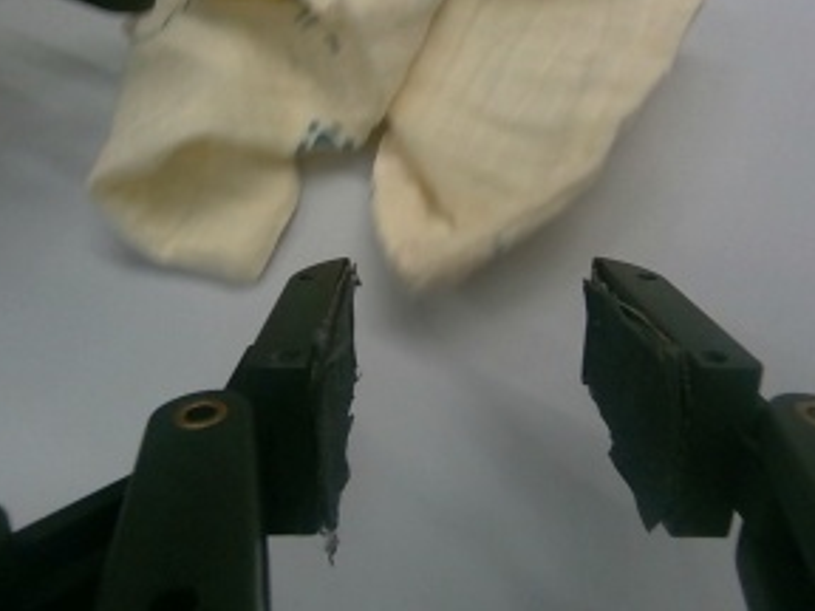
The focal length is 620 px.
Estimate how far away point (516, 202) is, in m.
0.14
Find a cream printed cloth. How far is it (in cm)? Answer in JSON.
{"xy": [490, 38], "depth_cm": 17.0}
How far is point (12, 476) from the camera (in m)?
0.14
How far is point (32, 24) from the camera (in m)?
0.25
